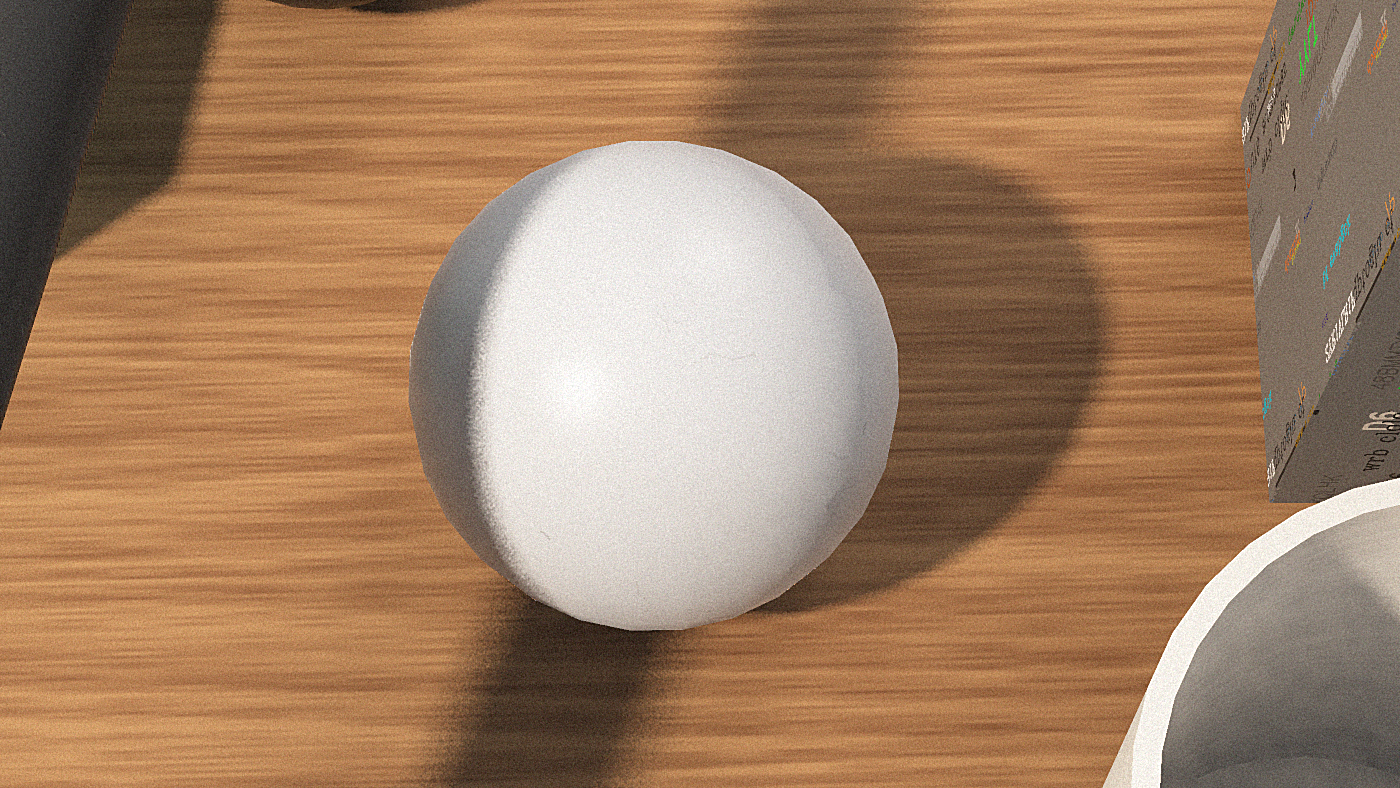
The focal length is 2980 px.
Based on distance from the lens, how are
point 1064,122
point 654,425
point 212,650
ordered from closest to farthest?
point 654,425, point 212,650, point 1064,122

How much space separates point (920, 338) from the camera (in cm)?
44.6

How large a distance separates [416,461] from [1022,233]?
9.8 centimetres

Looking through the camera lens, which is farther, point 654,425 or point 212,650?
point 212,650

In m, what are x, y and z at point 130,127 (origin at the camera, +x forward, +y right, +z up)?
(0.460, -0.088, 0.041)

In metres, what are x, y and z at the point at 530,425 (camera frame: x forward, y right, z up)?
(0.377, -0.021, -0.004)

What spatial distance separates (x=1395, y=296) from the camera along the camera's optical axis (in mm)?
370

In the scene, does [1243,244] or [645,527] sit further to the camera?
[1243,244]

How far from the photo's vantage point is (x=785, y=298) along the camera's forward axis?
1.245 feet

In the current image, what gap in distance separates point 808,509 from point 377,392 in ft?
0.280

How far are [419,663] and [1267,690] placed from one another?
4.75 inches

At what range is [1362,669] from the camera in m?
0.380

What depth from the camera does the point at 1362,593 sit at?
353mm

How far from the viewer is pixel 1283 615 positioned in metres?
0.351

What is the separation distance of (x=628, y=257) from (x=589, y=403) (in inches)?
0.76

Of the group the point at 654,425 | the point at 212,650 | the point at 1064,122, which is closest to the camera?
the point at 654,425

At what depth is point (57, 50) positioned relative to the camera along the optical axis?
0.315 meters

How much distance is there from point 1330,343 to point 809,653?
0.087 meters

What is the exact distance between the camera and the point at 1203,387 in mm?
443

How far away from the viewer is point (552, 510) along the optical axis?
0.380 meters

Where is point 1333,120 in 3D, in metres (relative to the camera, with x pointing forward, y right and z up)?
(0.392, 0.083, 0.036)

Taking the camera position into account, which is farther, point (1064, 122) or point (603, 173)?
point (1064, 122)

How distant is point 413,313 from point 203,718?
69 millimetres
